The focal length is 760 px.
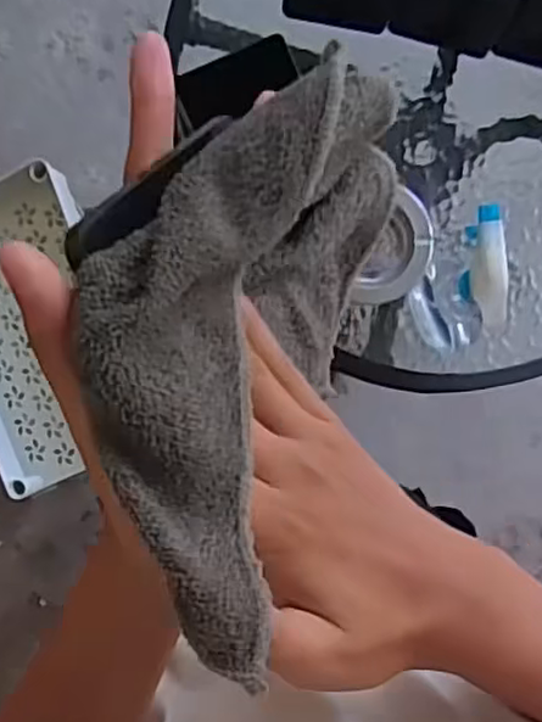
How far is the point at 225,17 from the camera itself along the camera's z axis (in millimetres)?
865

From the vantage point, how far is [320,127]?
262mm

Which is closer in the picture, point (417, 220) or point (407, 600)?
point (407, 600)

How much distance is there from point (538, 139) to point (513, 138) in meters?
0.027

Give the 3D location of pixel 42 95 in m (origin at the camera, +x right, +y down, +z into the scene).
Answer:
(-0.451, -0.511, 1.588)

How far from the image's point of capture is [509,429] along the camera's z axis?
1.514m

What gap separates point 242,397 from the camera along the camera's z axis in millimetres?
249

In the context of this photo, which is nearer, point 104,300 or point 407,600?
point 104,300

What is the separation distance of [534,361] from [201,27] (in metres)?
0.501

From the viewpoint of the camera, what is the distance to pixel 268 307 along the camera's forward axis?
0.305 meters

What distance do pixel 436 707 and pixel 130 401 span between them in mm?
221

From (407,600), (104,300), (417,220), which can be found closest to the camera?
(104,300)

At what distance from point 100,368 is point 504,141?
0.755m

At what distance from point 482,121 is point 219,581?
30.20 inches

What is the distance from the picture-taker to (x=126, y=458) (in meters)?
0.220

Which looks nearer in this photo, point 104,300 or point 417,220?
point 104,300

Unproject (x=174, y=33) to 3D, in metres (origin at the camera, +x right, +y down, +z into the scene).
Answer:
(-0.102, -0.339, 0.861)

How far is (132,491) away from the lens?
216 mm

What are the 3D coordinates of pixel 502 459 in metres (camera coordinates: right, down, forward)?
(0.460, 0.202, 1.504)

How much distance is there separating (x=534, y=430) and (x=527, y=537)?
0.715 feet

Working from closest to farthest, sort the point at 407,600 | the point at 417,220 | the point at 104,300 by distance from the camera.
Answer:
1. the point at 104,300
2. the point at 407,600
3. the point at 417,220

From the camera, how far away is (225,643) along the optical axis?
20.7cm

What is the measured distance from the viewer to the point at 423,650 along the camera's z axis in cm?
27.4
